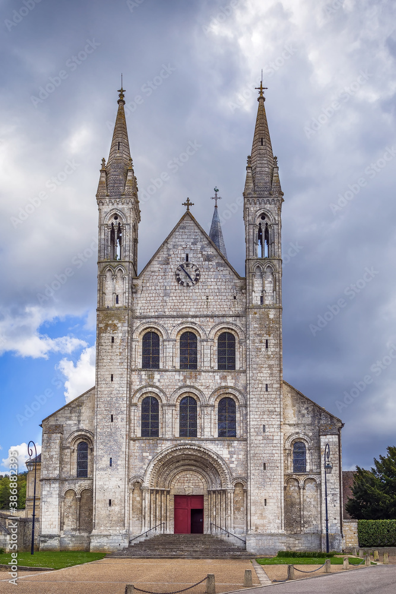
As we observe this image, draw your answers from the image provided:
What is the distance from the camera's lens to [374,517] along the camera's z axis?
4397 cm

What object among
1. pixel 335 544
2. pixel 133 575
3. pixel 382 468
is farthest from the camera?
pixel 382 468

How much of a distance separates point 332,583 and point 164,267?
22.4 metres

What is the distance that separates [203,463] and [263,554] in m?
5.77

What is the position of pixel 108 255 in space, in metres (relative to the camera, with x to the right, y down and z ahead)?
(-5.26, -2.42, 43.00)

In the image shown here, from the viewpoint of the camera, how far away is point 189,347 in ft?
137

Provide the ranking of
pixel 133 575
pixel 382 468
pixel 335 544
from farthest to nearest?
pixel 382 468 → pixel 335 544 → pixel 133 575

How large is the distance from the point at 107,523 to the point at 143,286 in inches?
523

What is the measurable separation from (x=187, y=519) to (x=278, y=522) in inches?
206

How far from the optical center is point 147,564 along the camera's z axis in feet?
109

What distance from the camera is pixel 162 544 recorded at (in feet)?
124

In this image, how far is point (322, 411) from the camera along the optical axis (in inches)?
1601

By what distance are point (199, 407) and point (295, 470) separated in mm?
6294

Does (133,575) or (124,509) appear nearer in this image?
(133,575)

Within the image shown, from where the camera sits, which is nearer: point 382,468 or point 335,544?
point 335,544

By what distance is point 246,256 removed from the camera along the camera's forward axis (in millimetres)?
42594

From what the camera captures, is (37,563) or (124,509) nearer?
(37,563)

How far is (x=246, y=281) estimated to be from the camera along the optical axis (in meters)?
42.3

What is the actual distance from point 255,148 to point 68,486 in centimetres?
2280

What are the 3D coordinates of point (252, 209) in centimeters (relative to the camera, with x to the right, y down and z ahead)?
(319, -514, 4331)

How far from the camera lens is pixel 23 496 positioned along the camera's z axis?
70.6m

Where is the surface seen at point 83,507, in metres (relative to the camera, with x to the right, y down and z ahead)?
(-6.29, 11.56, 40.25)

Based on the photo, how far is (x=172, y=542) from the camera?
37844 mm
